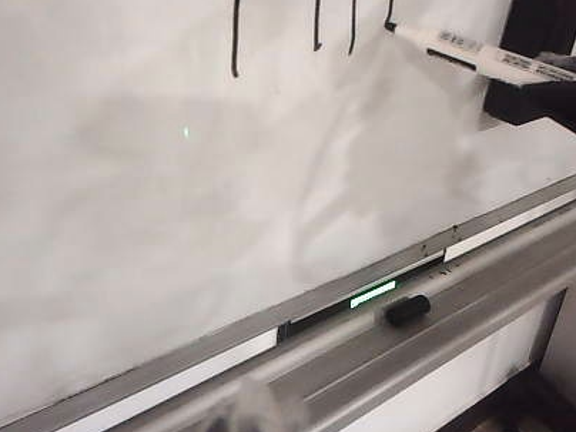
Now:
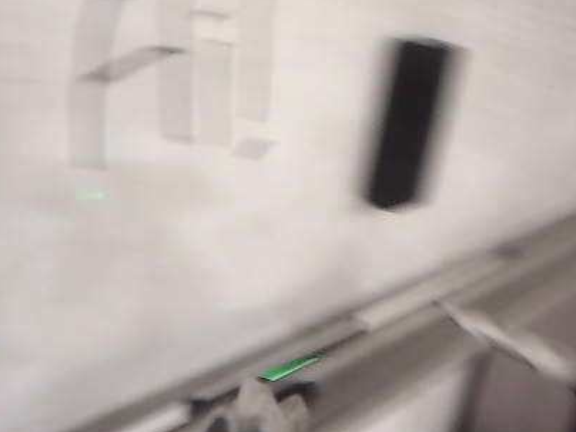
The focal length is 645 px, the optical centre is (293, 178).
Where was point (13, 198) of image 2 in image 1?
[167, 104]
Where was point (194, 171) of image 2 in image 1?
[328, 79]
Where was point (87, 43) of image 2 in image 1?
out of view
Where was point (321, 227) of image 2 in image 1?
[441, 139]
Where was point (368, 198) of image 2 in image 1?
[491, 112]
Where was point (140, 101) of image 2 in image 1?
[282, 4]
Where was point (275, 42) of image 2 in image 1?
out of view
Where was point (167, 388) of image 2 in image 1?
[295, 297]
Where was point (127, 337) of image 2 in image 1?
[262, 246]
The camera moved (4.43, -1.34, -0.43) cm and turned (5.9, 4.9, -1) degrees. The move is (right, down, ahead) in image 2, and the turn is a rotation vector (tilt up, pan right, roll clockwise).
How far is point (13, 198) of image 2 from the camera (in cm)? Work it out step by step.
In image 1: (167, 104)
Lens distortion: small
Corrected for the turn = (167, 104) rotated by (-5.9, -4.9, 1) degrees = (110, 167)
Disparity in x = 110 − 13 = 97 px
Pixels from centre = 110 − 293 = -183 px
Depth = (focal length × move right − pixels from centre × move ahead) ÷ disparity = (645 × 4.43 − (-183) × (-0.43)) ÷ 97 = (2857.35 − 78.69) ÷ 97 = 2778.66 ÷ 97 = 28.6 cm
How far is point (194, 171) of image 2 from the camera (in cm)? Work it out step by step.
In image 1: (328, 79)
Lens distortion: small
Corrected for the turn = (328, 79) rotated by (-5.9, -4.9, 1) degrees = (274, 146)
Disparity in x = 274 − 194 = 80 px
Pixels from centre = 274 − 293 = -19 px
Depth = (focal length × move right − pixels from centre × move ahead) ÷ disparity = (645 × 4.43 − (-19) × (-0.43)) ÷ 80 = (2857.35 − 8.17) ÷ 80 = 2849.18 ÷ 80 = 35.6 cm
